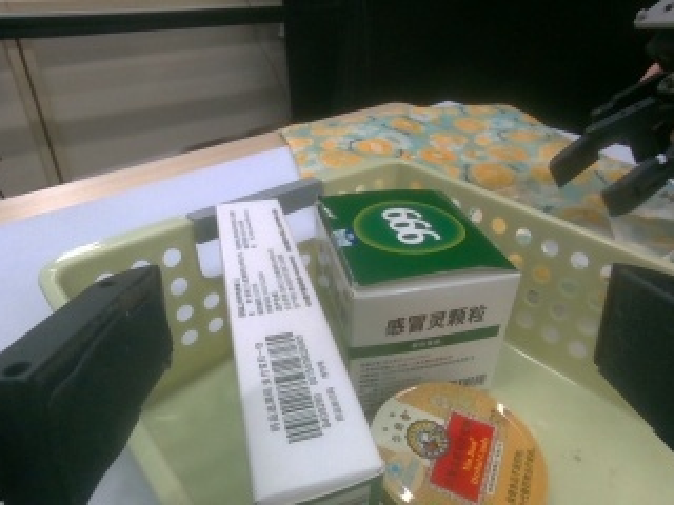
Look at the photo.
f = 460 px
The camera's distance to the spot at pixel (266,112) comes out to 185.3 centimeters.
The spot at pixel (87,93) lies at a distance from the spot at pixel (662,43) of about 147.5 centimeters.
Of the spot at pixel (517,57) and the spot at pixel (87,93), nearest the camera position is the spot at pixel (517,57).
The estimated depth of the spot at pixel (466,402) from the camera is 20.3 centimeters.
The spot at pixel (662,43) lies at roughly 29.6 centimeters from the camera.
When the spot at pixel (352,139) and the spot at pixel (11,245) are compared by distance to the camera, the closer is the spot at pixel (11,245).
The straight-line distance between the spot at pixel (352,139) and the spot at pixel (11,245) is 35.7 centimeters.
